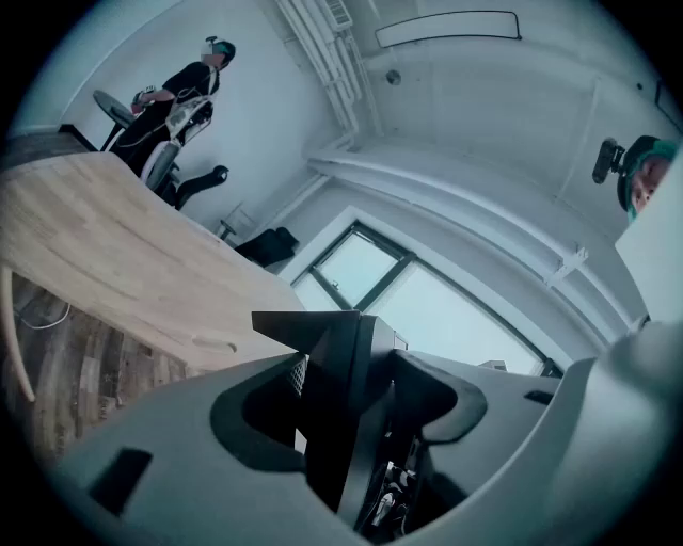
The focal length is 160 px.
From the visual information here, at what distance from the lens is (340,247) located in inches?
83.17

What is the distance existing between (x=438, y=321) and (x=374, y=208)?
1363mm

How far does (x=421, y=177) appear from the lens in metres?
1.037

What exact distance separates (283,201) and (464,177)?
2.474 m

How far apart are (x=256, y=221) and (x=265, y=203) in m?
0.310

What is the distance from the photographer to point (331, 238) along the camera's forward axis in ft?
6.720

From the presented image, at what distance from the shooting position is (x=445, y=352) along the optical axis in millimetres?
1212

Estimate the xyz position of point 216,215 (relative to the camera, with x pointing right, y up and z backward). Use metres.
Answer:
(-1.792, 0.801, -1.818)

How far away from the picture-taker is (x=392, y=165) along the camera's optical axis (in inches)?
46.46

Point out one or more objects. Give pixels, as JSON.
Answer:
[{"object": "table", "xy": [118, 257]}]

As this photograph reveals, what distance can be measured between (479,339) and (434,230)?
1071 millimetres

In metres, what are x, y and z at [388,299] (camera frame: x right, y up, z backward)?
(0.440, -0.260, -1.608)

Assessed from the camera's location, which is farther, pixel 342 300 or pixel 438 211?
pixel 342 300

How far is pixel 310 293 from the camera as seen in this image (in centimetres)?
197.9

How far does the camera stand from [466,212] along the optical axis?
0.977m

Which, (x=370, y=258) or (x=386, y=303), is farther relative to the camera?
(x=370, y=258)

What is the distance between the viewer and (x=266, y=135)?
5.354ft

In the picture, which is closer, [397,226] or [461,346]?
[461,346]
